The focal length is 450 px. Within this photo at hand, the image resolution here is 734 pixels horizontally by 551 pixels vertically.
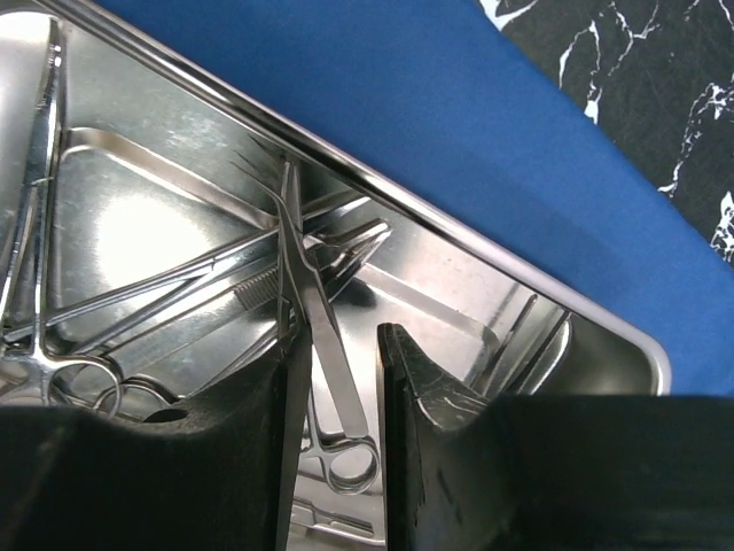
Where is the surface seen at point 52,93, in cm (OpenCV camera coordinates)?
(-8.7, -5.1, 12.3)

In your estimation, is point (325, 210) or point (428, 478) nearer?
point (428, 478)

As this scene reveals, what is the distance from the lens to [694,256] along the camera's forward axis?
17.7cm

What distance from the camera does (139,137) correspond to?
0.131 meters

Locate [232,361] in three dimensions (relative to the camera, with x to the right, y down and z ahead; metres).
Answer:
(-0.049, 0.030, 0.164)

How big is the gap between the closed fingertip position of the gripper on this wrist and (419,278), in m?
0.035

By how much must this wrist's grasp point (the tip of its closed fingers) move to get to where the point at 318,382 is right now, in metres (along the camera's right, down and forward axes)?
(-0.011, 0.022, 0.022)

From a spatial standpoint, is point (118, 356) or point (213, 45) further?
point (118, 356)

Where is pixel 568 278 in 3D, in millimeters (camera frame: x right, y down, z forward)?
(77, -1, 172)

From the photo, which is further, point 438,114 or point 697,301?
point 697,301

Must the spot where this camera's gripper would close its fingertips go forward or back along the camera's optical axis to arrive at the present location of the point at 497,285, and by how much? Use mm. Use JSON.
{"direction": "forward", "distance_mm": 23}

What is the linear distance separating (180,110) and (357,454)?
0.144m

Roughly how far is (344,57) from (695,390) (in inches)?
8.26

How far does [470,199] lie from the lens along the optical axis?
154mm

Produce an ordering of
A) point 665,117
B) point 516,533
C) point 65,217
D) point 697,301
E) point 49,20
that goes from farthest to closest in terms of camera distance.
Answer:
point 697,301 → point 665,117 → point 65,217 → point 49,20 → point 516,533

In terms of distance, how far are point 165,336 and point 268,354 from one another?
0.064 metres

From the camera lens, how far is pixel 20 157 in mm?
128

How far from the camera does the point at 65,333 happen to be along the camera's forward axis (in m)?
0.149

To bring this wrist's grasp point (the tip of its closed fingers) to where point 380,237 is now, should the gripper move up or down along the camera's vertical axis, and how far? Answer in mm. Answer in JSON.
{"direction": "up", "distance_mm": 31}

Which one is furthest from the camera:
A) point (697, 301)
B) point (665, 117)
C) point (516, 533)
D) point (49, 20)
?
point (697, 301)

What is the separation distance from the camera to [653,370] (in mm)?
145

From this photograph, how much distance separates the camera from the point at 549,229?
6.43 inches

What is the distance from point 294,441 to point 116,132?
10.1cm

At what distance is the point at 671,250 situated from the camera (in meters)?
0.175

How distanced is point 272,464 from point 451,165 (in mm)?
108

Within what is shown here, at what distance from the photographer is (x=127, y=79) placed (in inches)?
4.94
